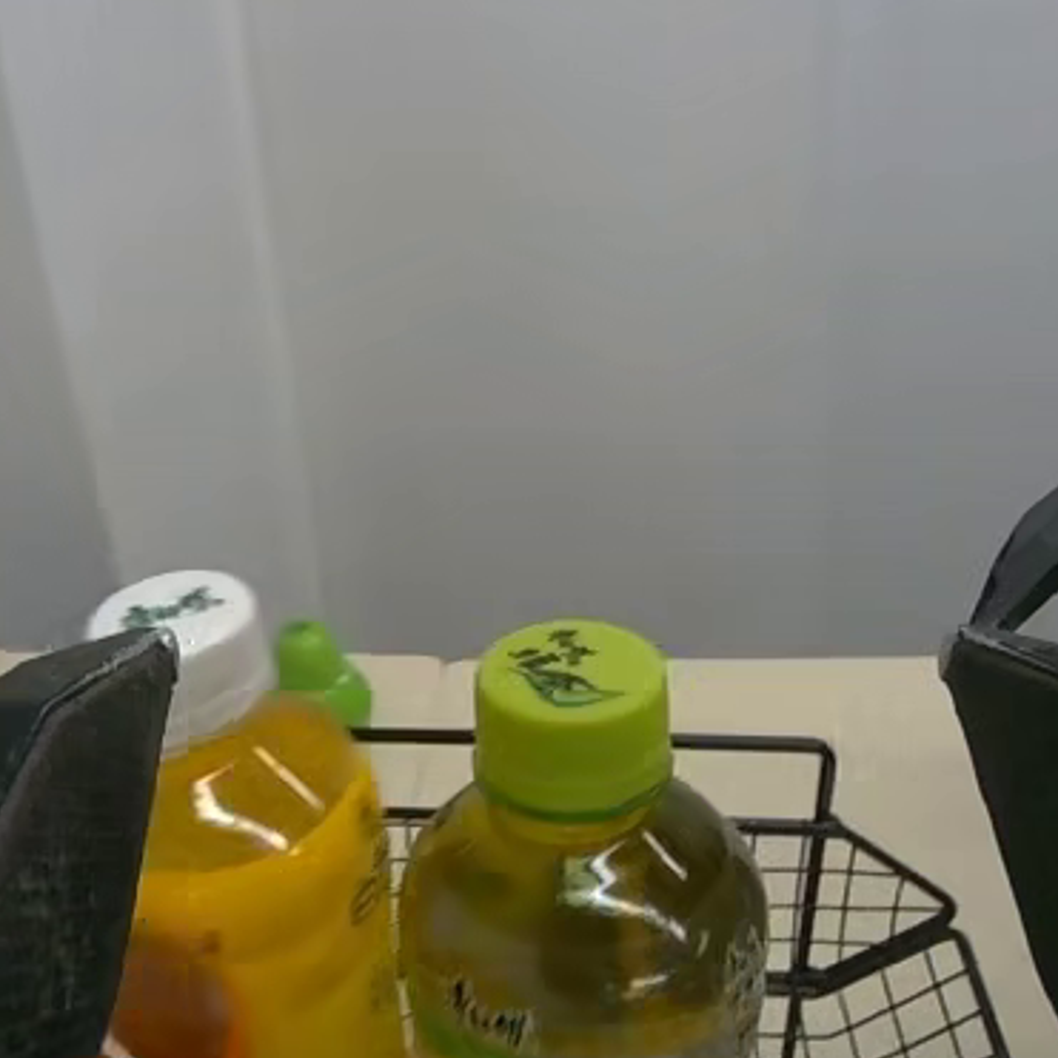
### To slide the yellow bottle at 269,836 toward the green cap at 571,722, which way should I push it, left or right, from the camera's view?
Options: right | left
right

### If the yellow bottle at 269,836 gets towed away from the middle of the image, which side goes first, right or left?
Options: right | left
left

